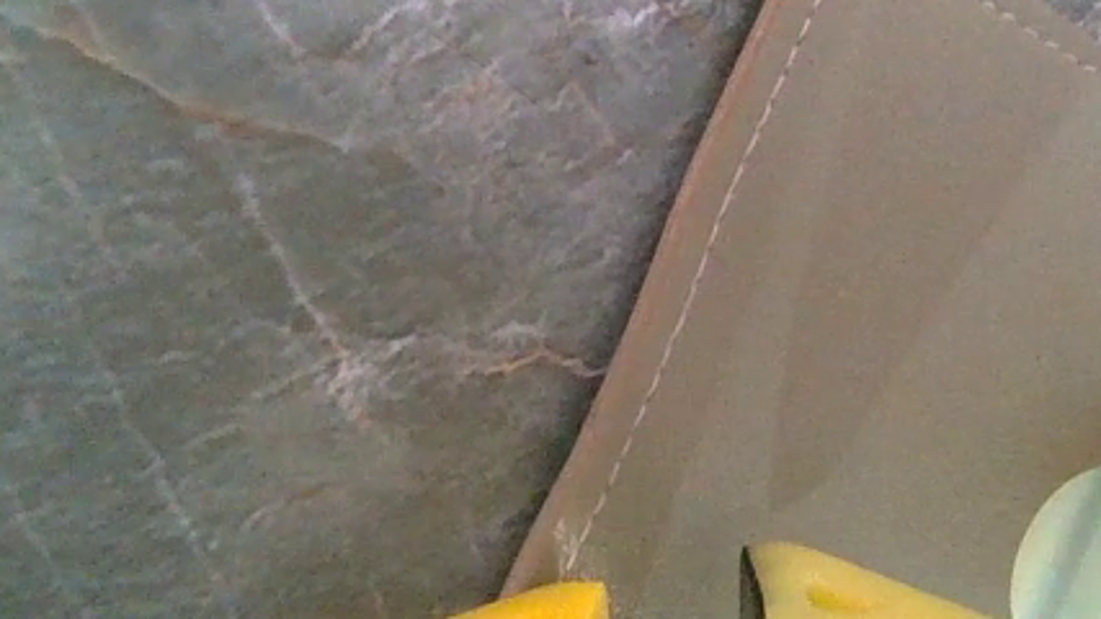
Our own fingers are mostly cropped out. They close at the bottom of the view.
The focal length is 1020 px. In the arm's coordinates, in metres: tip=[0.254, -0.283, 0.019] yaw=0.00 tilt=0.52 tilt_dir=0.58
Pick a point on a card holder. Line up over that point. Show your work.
Card holder: pixel (957, 248)
Spot straight below the gripper: (643, 566)
Offset right in the image ≈ 0.037 m
Offset up in the image ≈ 0.029 m
Image right, in the arm's axes = (cos(yaw), sin(yaw)) = (cos(0.00), sin(0.00)) = (1.000, 0.000)
Image up, in the arm's axes = (-sin(yaw), cos(yaw)) = (0.000, 1.000)
Move = offset right · image right + offset up · image up = 0.037 · (1.000, 0.000) + 0.029 · (0.000, 1.000) = (0.037, 0.029) m
Target = tip + move = (0.254, -0.283) + (0.037, 0.029) = (0.291, -0.254) m
Distance to move = √(0.037² + 0.029²) = 0.047 m
Lined up to begin with (within 0.02 m)? 0.047 ≥ 0.02, so no
